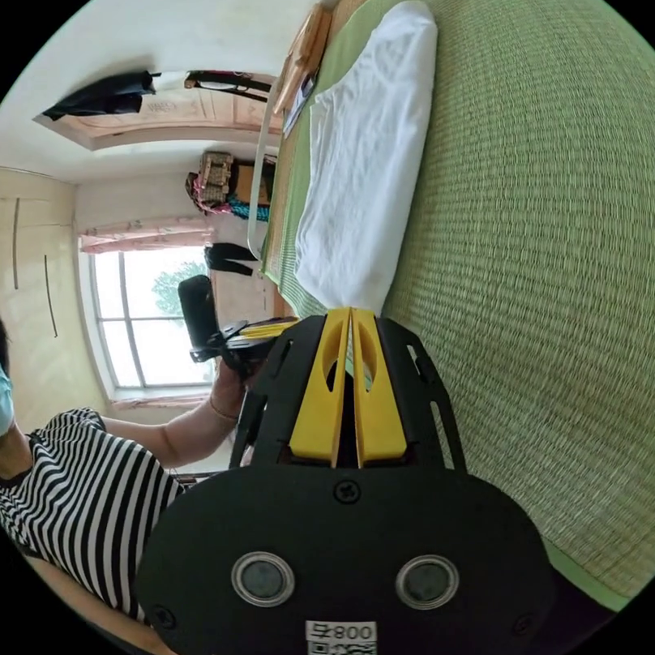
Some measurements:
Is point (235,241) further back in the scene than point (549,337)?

yes

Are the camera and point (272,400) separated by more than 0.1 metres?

no

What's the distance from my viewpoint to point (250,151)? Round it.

1.7 metres

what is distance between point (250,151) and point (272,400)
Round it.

2.5 metres

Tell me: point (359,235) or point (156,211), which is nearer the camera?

point (359,235)

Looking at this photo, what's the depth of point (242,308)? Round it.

3.1 metres

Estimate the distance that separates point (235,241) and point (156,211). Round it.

1.2 metres

